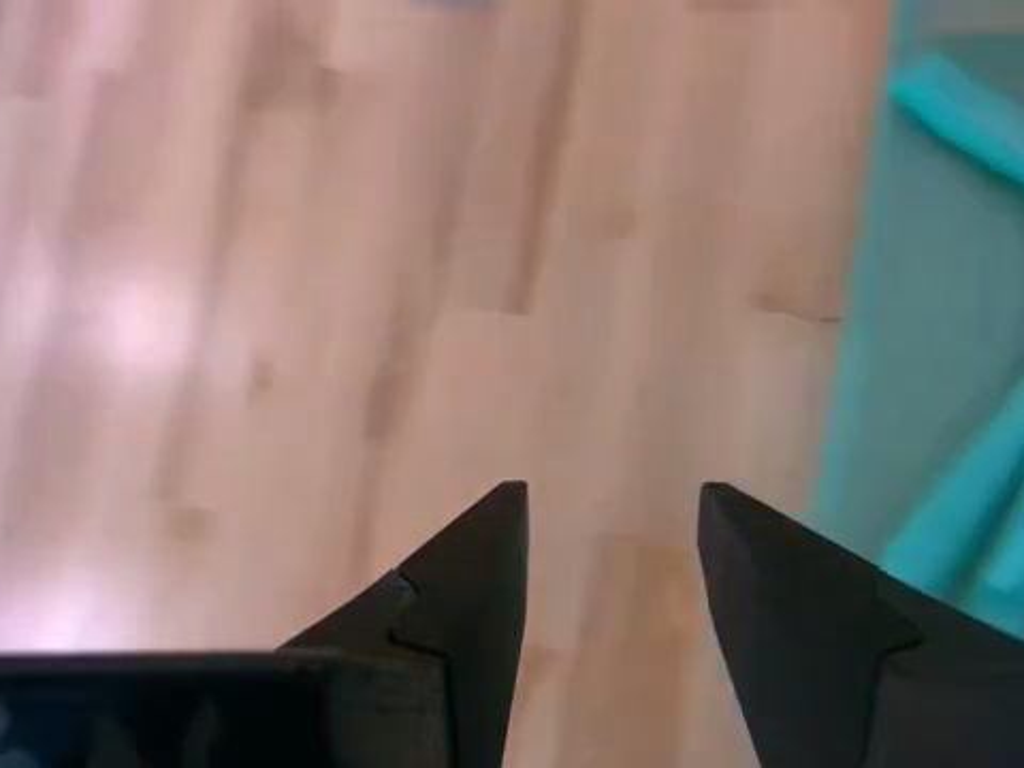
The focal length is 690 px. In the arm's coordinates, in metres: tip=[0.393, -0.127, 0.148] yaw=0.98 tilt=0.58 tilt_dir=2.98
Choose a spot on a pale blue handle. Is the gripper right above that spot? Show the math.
Pale blue handle: at (965, 114)
Where the gripper would land: (692, 512)
Gap right in the image ≈ 0.098 m
Gap up in the image ≈ 0.132 m
Image right, in the arm's axes = (cos(yaw), sin(yaw)) = (cos(0.98), sin(0.98)) = (0.557, 0.830)
Image up, in the arm's axes = (-sin(yaw), cos(yaw)) = (-0.830, 0.557)
Move = gap right × image right + gap up × image up = 0.098 × (0.557, 0.830) + 0.132 × (-0.830, 0.557) = (-0.055, 0.155) m
Target = tip + move = (0.393, -0.127) + (-0.055, 0.155) = (0.338, 0.028) m
Length of the move = √((-0.055)² + 0.155²) = 0.164 m
Lined up (within 0.02 m)? 0.164 ≥ 0.02, so no
